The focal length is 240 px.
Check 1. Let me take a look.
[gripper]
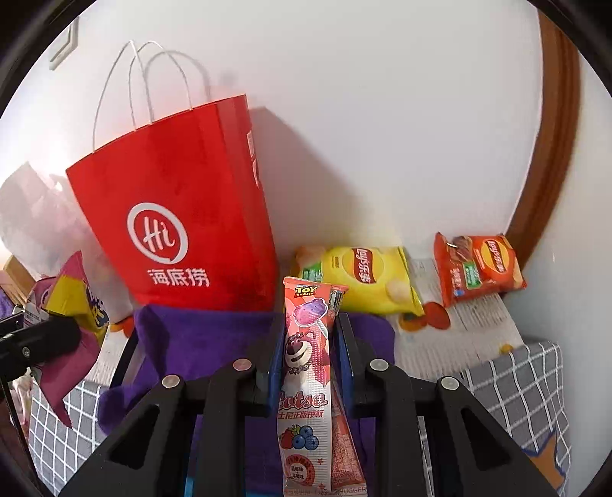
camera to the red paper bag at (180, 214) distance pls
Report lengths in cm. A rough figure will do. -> 20 cm
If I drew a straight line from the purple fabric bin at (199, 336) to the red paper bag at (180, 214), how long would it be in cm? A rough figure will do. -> 17 cm
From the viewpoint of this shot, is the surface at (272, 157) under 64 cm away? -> yes
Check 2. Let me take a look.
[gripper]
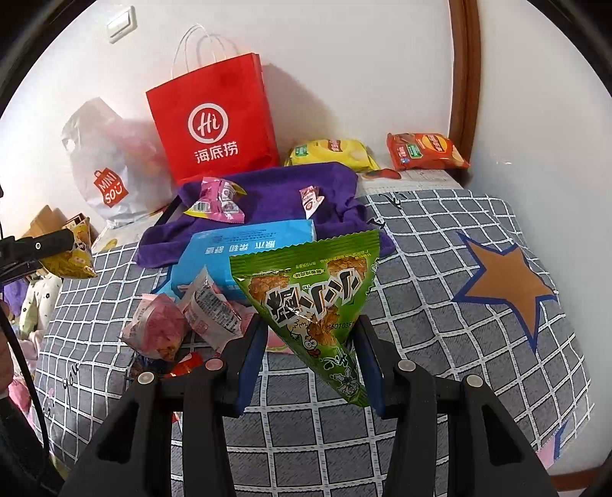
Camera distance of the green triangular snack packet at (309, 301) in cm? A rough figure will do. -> 9 cm
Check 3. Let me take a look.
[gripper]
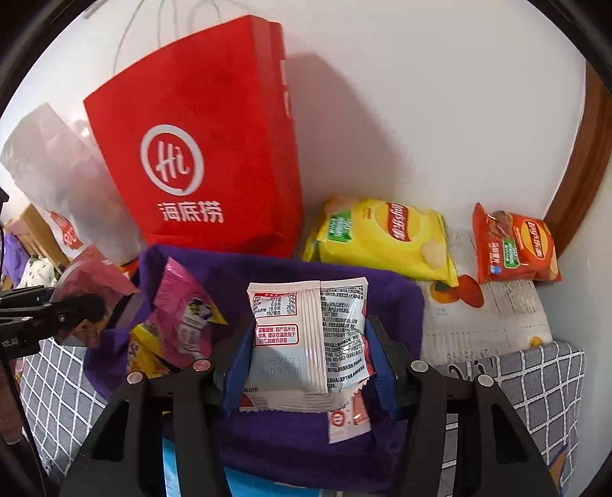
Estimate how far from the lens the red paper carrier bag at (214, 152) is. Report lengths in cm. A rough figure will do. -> 18 cm
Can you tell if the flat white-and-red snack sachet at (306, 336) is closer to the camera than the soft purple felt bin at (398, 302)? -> yes
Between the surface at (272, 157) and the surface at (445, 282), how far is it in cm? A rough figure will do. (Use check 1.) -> 31 cm
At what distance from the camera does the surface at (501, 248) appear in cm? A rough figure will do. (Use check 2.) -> 27 cm
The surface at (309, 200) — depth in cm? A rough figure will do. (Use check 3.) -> 34 cm
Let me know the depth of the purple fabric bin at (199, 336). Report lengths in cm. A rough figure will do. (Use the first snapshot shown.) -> 29 cm
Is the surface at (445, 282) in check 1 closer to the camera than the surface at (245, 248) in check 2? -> no
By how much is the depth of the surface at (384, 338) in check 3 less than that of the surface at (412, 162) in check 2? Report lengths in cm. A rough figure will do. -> 36 cm
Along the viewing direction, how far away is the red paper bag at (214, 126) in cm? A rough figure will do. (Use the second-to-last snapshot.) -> 37 cm
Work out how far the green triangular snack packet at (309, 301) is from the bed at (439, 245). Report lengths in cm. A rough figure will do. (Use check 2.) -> 26 cm
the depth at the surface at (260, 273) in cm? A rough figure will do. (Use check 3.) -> 26 cm
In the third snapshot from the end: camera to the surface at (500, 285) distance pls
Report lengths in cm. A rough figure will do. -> 30 cm
